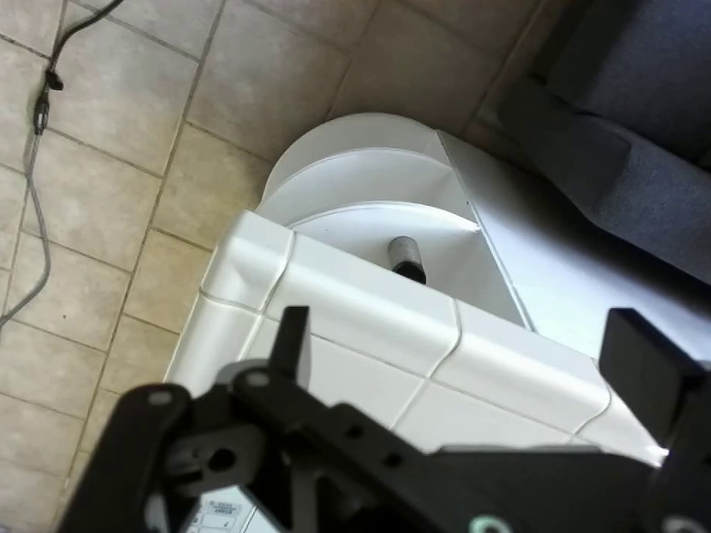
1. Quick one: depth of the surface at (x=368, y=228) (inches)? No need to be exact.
Approx. 30 in
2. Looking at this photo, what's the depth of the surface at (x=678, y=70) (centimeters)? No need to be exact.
Approx. 87 cm
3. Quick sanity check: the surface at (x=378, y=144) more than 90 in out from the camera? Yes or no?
No
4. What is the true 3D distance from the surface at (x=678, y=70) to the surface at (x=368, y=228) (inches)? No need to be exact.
Approx. 22 in
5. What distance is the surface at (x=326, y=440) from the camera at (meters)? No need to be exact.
Approx. 0.09 m
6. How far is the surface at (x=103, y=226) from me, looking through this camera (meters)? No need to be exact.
Approx. 1.45 m
